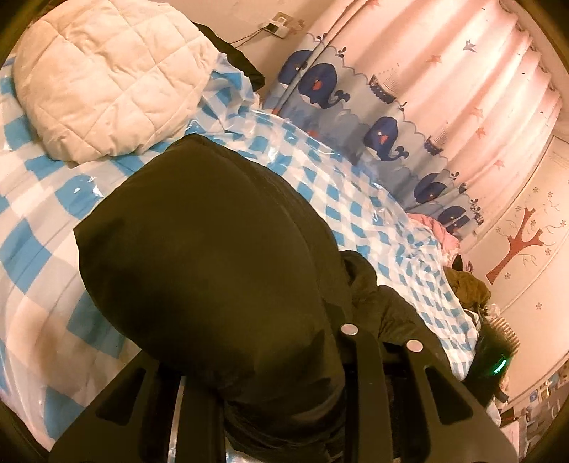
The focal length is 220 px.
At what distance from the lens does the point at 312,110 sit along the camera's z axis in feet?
3.111

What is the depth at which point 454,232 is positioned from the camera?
122.5cm

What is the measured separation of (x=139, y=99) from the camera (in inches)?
8.62

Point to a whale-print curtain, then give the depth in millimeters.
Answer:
(391, 107), 844 millimeters

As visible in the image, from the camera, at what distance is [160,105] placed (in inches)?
10.18

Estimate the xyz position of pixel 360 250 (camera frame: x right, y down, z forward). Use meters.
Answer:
(0.222, 0.051, 0.595)

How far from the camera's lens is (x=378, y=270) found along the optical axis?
22.27 inches

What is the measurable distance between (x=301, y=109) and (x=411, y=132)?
0.575 m

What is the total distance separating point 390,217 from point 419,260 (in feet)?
0.834

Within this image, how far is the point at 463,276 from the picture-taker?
102.7cm

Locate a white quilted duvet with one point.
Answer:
(106, 78)

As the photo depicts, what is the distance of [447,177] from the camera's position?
1.014m

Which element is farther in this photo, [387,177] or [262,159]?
[387,177]

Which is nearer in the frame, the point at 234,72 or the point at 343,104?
the point at 234,72

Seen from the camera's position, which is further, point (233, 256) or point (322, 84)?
point (322, 84)

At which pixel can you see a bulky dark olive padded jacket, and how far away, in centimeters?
(213,249), 5.8 centimeters

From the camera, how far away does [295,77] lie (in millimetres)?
803

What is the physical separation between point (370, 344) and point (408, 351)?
0.016m

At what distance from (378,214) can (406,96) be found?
2.104 feet

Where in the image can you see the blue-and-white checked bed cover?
[42,221]

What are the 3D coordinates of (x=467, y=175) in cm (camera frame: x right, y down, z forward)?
(115.7, -35.9, 97.6)
